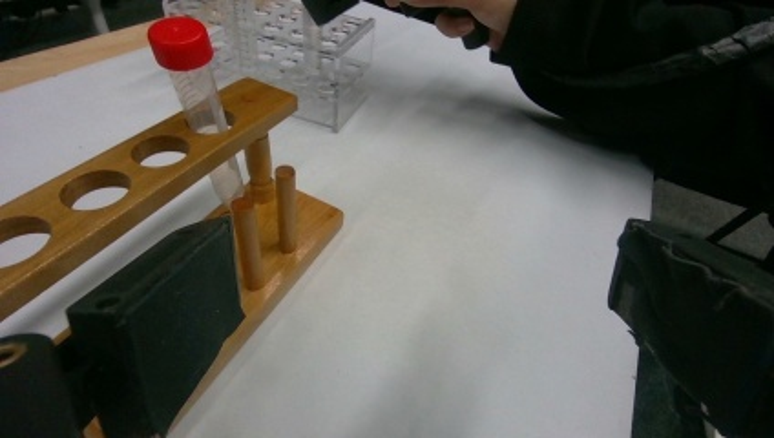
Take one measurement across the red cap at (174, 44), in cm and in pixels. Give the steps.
Real size: about 1.9 cm
Edges: (154, 51), (206, 34)
Size in pixels = sqrt((206 - 154)^2 + (51 - 34)^2) = 55 px
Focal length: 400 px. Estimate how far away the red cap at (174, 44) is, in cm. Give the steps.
Depth = focal length * real size / size in pixels = 400 * 1.9 / 55 = 13.8 cm
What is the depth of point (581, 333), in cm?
23.0
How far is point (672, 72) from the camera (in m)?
0.296
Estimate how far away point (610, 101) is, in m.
0.333
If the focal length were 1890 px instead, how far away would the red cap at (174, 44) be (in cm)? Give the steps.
Depth = focal length * real size / size in pixels = 1890 * 1.9 / 55 = 65.3 cm
